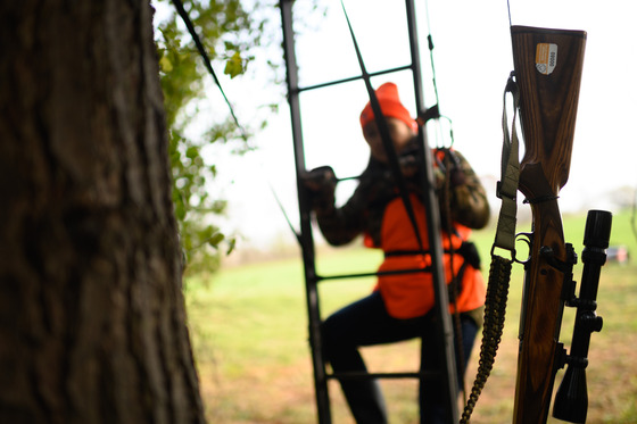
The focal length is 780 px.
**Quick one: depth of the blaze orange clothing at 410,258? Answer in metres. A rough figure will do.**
3.02 metres.

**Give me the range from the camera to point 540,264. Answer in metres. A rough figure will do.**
2.35 metres.

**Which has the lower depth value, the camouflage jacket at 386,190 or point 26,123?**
Point 26,123.

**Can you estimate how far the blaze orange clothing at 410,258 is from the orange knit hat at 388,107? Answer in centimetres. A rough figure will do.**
61 centimetres.

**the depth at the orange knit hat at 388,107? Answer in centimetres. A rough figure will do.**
311 centimetres.

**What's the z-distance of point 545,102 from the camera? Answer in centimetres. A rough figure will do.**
237 centimetres.

